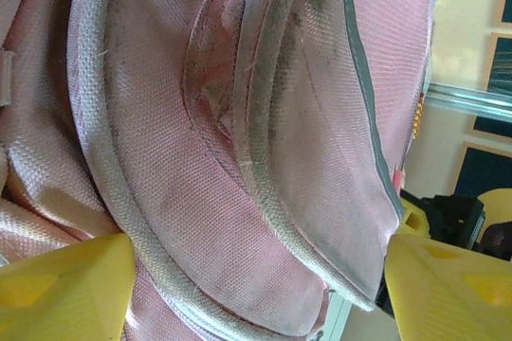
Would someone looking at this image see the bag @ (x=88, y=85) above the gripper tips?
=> Yes.
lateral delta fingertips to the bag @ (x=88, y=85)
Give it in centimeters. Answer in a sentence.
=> The arm's lateral step to align the jaws with the bag @ (x=88, y=85) is 4 cm left.
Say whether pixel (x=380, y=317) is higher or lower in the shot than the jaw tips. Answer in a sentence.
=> In the shot, pixel (x=380, y=317) appears lower than the jaw tips.
